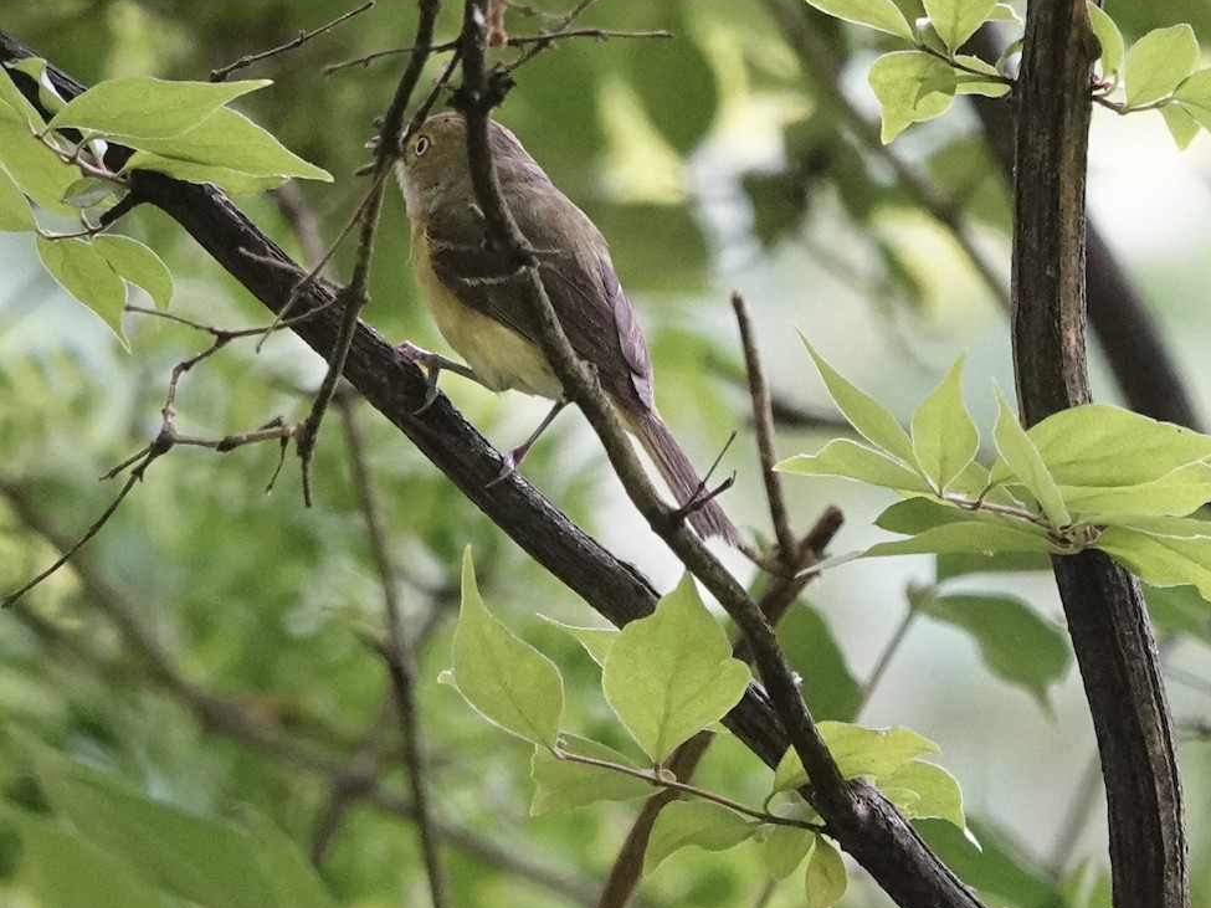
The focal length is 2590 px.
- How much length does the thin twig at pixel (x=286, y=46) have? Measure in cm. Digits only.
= 4.2
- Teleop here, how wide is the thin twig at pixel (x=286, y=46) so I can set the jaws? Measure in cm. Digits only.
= 0.2
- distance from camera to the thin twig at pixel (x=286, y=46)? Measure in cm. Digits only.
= 60.0
